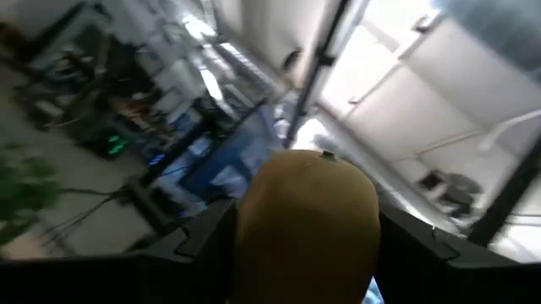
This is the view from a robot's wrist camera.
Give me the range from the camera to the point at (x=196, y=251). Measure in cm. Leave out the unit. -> 6
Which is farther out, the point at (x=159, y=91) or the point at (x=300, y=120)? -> point at (x=159, y=91)
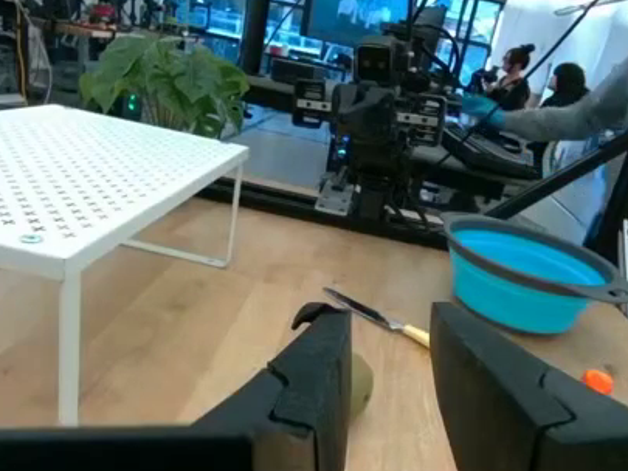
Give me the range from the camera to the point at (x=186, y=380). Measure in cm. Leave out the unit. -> 38
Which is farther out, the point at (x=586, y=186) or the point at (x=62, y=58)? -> point at (x=62, y=58)
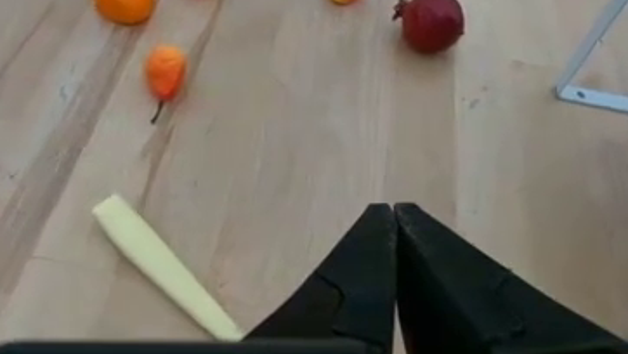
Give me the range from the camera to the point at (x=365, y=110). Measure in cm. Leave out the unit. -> 40
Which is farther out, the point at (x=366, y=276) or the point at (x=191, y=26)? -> point at (x=191, y=26)
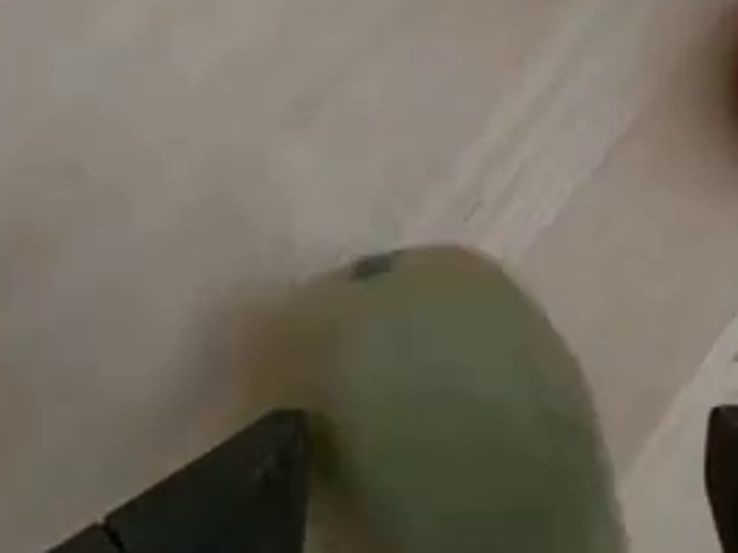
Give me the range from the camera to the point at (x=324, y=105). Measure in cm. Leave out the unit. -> 15
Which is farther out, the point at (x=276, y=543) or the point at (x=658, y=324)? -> point at (x=658, y=324)
